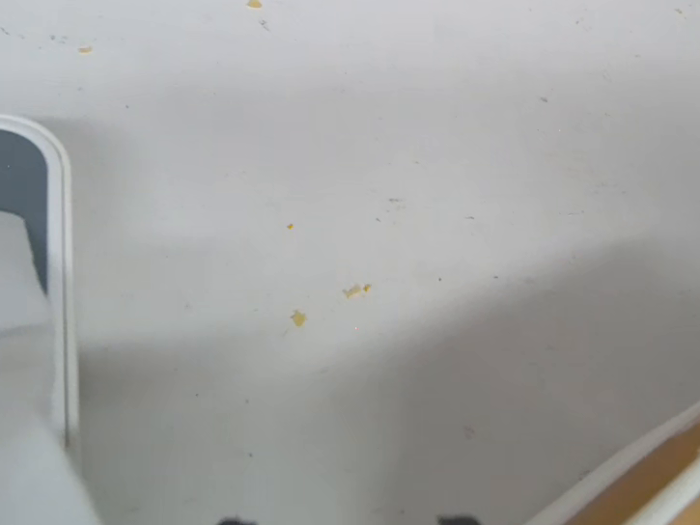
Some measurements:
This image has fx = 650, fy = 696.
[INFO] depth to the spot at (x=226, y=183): 25.2 cm
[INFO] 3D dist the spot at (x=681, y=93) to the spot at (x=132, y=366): 33.6 cm
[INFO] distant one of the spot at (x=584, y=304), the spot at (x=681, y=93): the spot at (x=681, y=93)
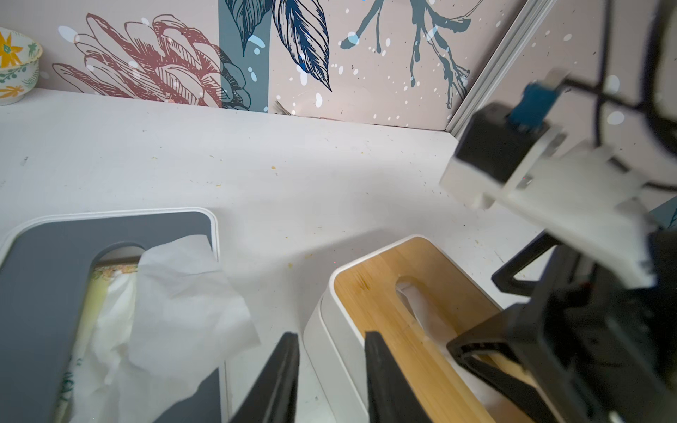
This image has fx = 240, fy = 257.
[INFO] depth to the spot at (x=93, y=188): 25.7 cm
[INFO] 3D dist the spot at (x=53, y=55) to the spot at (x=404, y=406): 55.6 cm
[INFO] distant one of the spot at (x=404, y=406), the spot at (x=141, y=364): the spot at (x=141, y=364)
